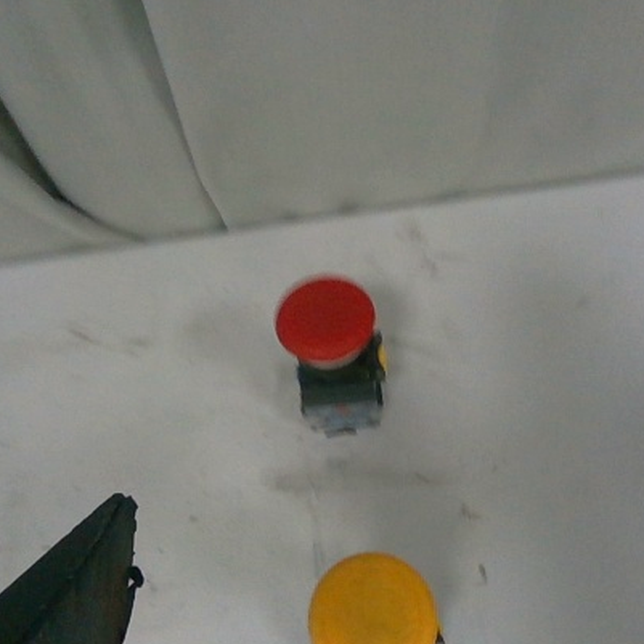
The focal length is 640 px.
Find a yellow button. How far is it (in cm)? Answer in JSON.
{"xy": [374, 619], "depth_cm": 18.4}
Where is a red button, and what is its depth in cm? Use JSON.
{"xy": [330, 350], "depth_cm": 23.5}
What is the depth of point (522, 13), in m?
0.243
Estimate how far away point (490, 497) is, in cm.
27.3
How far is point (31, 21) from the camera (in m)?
0.229
